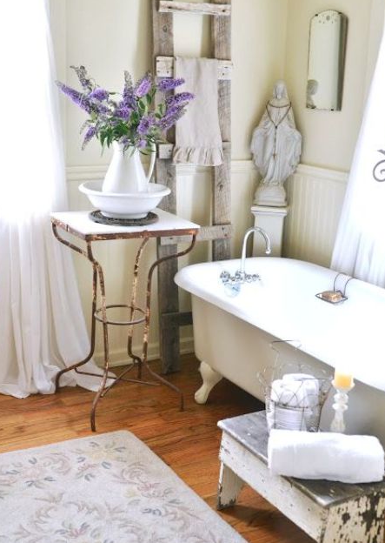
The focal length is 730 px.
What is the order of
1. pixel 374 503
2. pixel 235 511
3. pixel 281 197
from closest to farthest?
1. pixel 374 503
2. pixel 235 511
3. pixel 281 197

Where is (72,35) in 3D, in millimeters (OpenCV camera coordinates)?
(-561, -1105, 3408)

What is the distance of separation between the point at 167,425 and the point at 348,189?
1.40m

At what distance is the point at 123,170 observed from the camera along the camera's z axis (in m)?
3.11

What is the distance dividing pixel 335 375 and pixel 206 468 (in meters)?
0.80

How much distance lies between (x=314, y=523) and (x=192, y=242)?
4.95 ft

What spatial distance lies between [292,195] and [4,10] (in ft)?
5.86

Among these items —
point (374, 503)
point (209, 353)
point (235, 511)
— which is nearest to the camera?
point (374, 503)

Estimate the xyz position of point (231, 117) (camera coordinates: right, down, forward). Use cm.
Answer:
(21, -83, 393)

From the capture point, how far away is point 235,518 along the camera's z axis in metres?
2.56

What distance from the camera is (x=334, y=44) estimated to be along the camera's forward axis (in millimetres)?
3651

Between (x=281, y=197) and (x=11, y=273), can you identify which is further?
(x=281, y=197)

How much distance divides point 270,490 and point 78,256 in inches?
68.9

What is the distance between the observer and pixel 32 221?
339 centimetres

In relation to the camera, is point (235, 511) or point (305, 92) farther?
point (305, 92)

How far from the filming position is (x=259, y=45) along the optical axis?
3948 mm

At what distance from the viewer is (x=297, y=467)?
7.12ft

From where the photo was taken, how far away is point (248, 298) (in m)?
3.62

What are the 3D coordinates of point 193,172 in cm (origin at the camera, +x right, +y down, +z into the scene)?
(0, -53, 388)

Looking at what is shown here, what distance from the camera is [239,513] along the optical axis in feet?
8.50

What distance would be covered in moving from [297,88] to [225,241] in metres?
0.92

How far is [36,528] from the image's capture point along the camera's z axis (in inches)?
95.7
